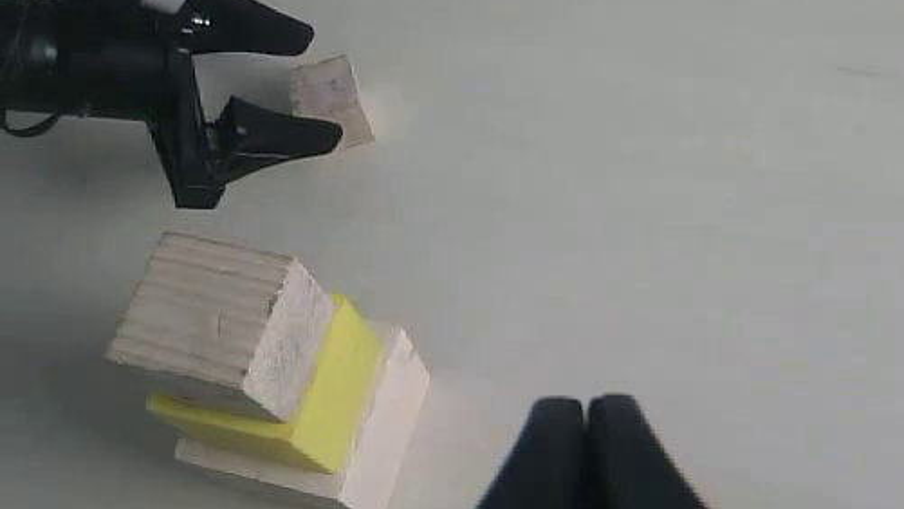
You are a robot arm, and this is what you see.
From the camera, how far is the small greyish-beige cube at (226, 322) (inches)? 11.9
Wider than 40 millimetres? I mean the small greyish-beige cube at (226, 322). yes
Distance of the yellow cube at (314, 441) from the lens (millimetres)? 358
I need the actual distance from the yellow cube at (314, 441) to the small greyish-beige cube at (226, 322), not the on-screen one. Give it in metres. 0.079
